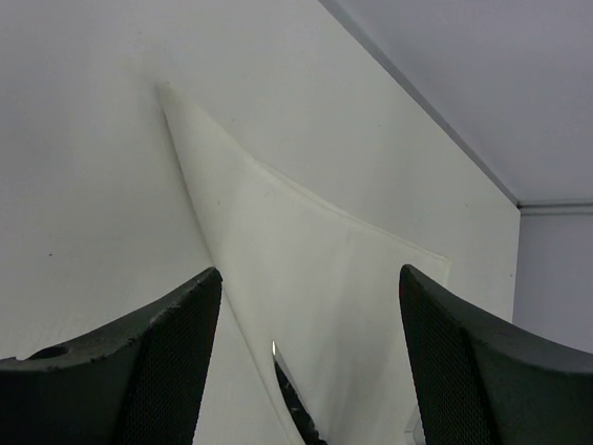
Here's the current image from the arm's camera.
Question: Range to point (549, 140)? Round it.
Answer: 63 cm

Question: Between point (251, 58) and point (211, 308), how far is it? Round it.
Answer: 25 cm

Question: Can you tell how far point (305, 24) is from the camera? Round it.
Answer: 38 cm

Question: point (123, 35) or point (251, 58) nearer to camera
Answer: point (123, 35)

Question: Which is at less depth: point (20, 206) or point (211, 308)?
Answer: point (211, 308)

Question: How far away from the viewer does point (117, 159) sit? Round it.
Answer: 25 cm

